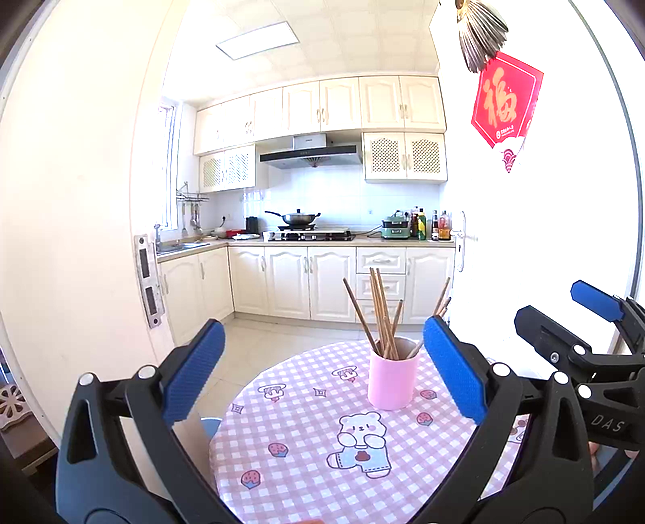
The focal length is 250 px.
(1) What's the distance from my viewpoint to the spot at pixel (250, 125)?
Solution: 216.0 centimetres
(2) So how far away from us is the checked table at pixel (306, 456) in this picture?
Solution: 25.1 centimetres
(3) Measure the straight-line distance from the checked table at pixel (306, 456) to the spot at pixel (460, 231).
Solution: 83.9 centimetres
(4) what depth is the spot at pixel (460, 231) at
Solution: 81.2 centimetres
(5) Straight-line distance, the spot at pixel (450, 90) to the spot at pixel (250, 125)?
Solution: 192.5 centimetres
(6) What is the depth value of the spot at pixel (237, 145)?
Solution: 225.8 centimetres
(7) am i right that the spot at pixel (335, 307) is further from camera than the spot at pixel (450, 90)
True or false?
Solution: True
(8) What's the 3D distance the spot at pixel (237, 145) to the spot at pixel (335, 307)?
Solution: 183.6 centimetres
